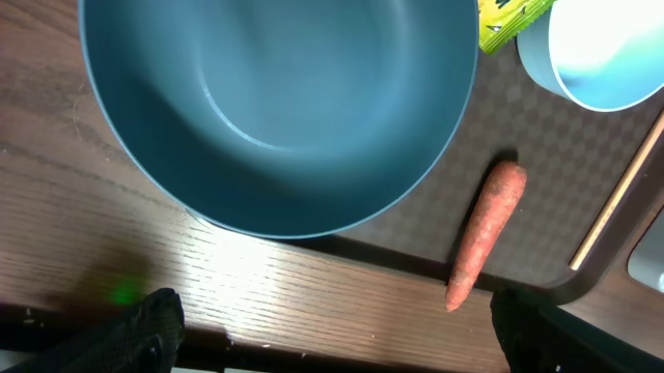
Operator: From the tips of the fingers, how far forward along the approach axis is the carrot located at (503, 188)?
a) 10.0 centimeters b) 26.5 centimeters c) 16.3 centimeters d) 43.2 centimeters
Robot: c
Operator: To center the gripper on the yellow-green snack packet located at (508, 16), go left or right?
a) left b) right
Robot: b
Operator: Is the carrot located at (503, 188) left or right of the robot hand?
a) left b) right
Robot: b
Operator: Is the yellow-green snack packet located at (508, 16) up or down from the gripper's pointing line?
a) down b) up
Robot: b
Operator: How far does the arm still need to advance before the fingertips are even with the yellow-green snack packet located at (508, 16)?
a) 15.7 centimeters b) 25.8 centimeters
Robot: a
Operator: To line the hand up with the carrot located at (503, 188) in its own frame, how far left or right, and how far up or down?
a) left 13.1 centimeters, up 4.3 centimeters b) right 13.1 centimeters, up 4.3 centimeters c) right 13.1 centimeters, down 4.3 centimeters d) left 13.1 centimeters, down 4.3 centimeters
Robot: c
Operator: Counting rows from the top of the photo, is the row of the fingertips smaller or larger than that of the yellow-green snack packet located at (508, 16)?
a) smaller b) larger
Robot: b
